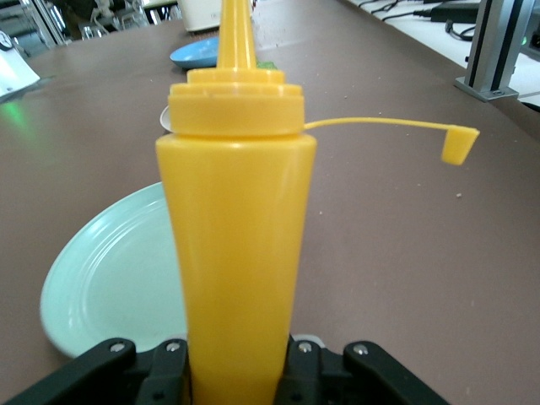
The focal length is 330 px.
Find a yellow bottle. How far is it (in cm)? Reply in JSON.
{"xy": [237, 158], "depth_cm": 7.4}
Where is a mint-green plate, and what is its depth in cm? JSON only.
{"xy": [111, 286], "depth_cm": 27.5}
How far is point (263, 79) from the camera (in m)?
0.079
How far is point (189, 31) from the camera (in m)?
1.070
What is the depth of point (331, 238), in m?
0.281
